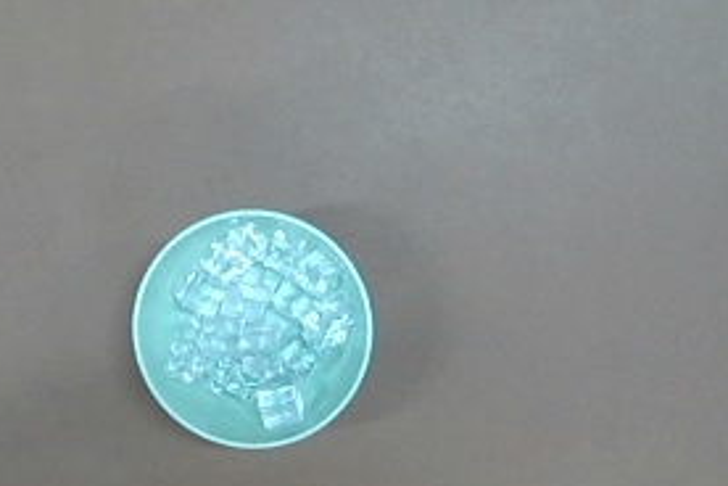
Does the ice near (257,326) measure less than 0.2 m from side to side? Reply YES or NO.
YES
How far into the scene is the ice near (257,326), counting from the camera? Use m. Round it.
0.59
